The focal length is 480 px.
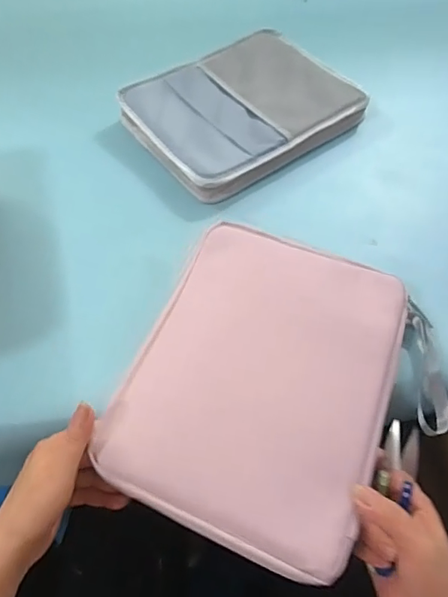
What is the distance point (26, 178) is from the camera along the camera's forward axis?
0.591 m

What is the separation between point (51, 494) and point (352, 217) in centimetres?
46.4

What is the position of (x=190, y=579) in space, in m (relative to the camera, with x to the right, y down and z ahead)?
(-0.039, 0.321, 0.567)

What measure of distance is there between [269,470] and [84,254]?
1.016ft

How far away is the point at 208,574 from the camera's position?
0.569 meters

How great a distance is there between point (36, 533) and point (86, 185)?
397mm

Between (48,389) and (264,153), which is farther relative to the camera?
(264,153)

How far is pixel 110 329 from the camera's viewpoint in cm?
50.4

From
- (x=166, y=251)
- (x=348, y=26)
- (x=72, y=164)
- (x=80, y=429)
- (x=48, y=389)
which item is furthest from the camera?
(x=348, y=26)

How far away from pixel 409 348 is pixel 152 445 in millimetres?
263

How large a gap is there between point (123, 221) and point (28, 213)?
11.7cm

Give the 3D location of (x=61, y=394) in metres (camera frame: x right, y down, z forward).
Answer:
(-0.163, 0.096, 0.474)

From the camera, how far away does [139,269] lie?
0.540 meters

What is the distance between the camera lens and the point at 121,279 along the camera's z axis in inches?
20.94

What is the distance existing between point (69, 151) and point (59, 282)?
0.212m

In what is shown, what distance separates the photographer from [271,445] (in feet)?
1.343

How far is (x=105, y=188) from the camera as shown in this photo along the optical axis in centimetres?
59.4

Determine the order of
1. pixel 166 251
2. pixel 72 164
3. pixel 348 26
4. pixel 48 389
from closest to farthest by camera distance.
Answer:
pixel 48 389, pixel 166 251, pixel 72 164, pixel 348 26

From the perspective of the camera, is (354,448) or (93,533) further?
(93,533)

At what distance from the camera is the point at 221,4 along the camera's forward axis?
0.835 m

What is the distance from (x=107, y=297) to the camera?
0.518 m

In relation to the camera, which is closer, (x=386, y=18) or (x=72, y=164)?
(x=72, y=164)

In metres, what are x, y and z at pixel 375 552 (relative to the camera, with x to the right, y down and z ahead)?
(0.119, 0.201, 0.401)
